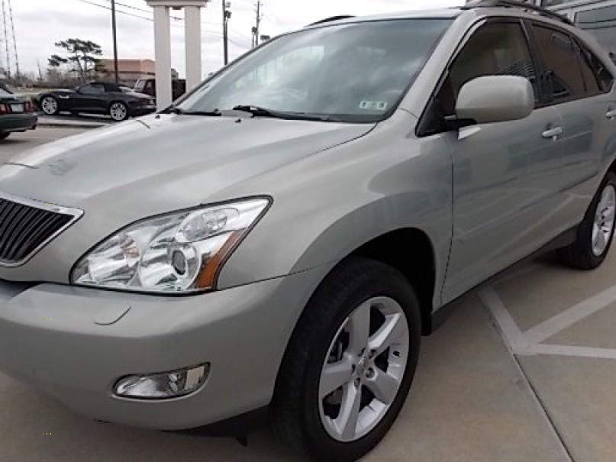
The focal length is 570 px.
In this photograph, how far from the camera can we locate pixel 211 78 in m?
3.36

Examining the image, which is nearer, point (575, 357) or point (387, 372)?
point (387, 372)

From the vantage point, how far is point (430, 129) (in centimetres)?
231

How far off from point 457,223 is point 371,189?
61cm

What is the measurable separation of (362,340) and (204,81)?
2.03m

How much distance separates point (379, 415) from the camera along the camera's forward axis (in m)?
2.19

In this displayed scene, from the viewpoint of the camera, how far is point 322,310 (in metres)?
1.82

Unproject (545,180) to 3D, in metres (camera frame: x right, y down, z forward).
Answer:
(1.25, -0.27, 3.08)

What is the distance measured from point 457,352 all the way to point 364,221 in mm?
1400

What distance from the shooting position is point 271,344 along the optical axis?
5.50 feet

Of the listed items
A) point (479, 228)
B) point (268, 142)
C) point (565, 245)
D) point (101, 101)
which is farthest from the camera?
point (101, 101)

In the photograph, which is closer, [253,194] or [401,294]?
[253,194]

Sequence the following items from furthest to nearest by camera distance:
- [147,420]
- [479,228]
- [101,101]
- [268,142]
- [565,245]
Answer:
1. [101,101]
2. [565,245]
3. [479,228]
4. [268,142]
5. [147,420]

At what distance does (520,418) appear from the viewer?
95.8 inches

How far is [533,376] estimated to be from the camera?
9.09 feet

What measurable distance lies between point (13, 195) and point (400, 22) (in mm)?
1958

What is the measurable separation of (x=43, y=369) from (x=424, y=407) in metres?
1.58

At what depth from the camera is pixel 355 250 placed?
1.96 metres

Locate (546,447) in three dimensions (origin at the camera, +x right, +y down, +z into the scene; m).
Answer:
(0.92, 0.84, 2.25)

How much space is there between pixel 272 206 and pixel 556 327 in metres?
2.32

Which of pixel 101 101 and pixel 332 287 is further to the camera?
pixel 101 101

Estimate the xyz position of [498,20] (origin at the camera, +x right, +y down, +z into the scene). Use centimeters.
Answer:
(97, -107, 295)

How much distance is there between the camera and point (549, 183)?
313 centimetres
